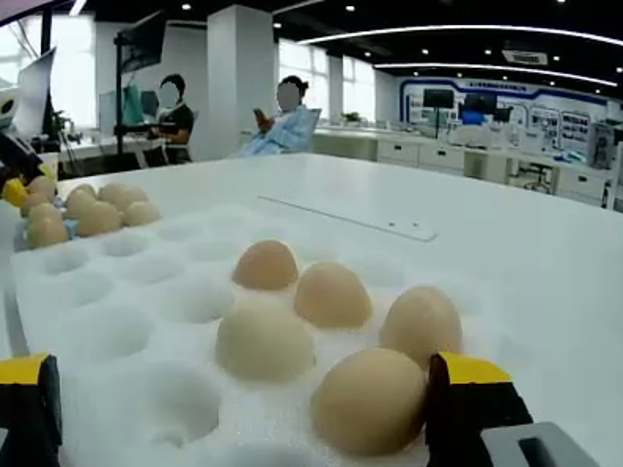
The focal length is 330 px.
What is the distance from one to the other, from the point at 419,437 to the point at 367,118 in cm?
689.1

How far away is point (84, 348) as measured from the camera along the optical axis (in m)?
0.12

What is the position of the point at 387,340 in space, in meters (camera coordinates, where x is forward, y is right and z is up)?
(0.148, 0.037, -0.050)

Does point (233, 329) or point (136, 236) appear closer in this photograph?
point (233, 329)

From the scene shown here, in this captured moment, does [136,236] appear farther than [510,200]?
No

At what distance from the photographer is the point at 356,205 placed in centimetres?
53.0

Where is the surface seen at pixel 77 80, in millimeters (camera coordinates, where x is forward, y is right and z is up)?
(3425, -3195, 2144)

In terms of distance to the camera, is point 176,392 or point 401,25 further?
point 401,25

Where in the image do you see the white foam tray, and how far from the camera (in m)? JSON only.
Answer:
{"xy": [147, 337], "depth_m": 0.138}

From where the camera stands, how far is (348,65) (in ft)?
20.00

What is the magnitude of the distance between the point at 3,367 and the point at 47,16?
3.529ft

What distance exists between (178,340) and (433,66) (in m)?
7.51

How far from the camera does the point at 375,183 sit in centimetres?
72.6

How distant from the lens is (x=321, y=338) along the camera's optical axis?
153mm

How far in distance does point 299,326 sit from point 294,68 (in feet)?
21.15

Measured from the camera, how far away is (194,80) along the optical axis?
15.312 ft

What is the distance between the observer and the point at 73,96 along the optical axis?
11.254 feet

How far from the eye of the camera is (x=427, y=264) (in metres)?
0.32

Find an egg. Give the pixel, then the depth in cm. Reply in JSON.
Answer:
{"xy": [368, 400], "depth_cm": 9.7}
